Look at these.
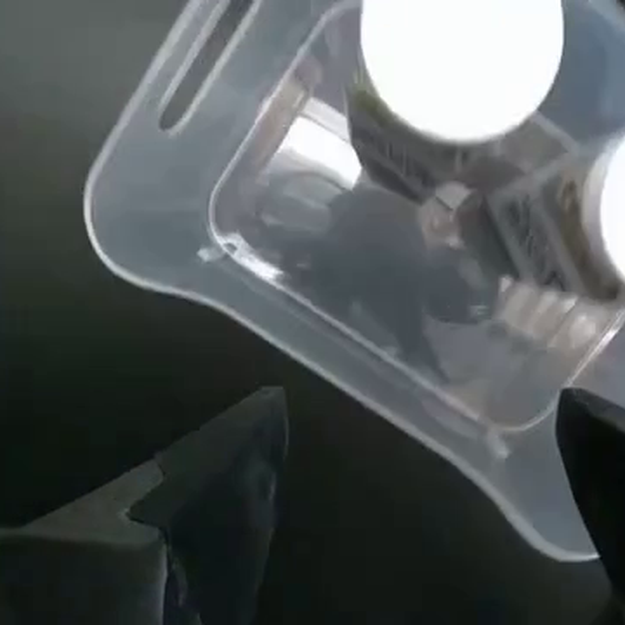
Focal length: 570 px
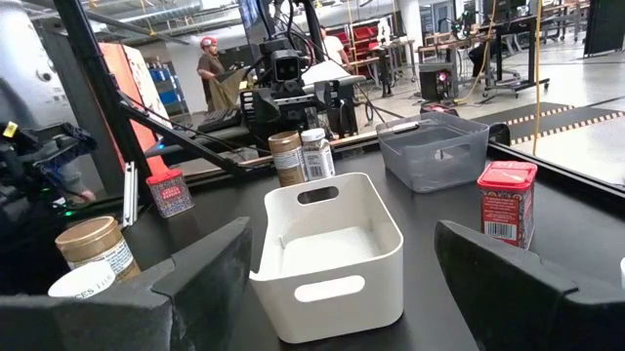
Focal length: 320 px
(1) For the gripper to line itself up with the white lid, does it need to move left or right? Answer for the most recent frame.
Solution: left
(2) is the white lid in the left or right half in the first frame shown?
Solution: right
